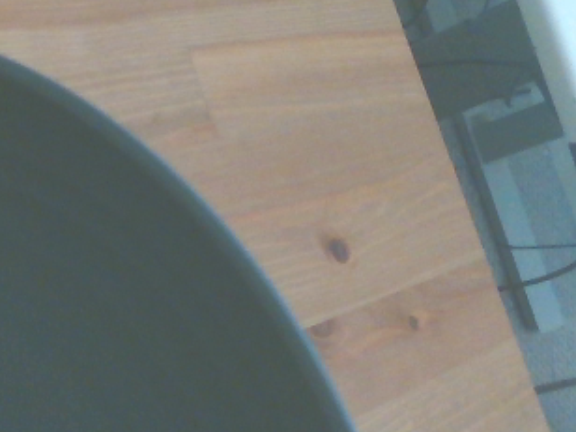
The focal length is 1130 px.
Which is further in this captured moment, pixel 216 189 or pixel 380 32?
pixel 380 32

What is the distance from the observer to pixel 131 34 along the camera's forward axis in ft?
1.570

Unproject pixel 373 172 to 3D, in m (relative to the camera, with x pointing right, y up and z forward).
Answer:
(0.043, 0.022, 0.577)

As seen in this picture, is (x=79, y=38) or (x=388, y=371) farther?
(x=388, y=371)

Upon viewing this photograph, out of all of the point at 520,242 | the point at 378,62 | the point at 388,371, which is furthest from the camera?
the point at 520,242

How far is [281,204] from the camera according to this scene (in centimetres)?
51.9

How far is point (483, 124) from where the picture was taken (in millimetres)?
1925

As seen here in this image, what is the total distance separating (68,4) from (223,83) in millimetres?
87

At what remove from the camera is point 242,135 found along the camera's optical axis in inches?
20.20

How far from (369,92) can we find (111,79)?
175 mm

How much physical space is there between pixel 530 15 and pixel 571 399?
4.340 ft

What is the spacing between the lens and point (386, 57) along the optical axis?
615 millimetres

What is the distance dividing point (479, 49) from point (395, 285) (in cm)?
39.2

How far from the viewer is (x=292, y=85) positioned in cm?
54.9

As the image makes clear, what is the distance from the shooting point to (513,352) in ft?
2.040

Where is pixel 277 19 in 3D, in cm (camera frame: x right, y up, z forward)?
(-0.5, 9.7, 55.5)

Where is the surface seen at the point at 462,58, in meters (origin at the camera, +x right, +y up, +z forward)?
(0.134, 0.122, 0.896)

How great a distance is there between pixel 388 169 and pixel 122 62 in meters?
0.173

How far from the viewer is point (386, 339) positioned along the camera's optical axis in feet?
1.796

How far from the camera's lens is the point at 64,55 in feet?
1.466

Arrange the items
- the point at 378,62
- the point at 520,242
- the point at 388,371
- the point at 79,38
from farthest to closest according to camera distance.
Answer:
the point at 520,242 → the point at 378,62 → the point at 388,371 → the point at 79,38

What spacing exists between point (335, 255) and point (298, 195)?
0.112ft
